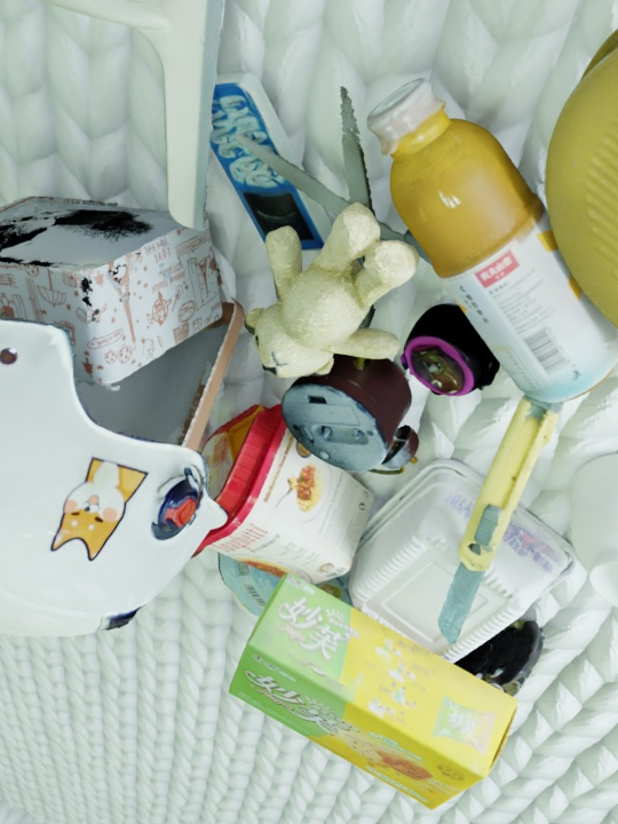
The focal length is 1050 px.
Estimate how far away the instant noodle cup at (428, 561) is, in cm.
80.8
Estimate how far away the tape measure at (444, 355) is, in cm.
66.1
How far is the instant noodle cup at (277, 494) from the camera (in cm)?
83.1
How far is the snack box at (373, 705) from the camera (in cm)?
85.4
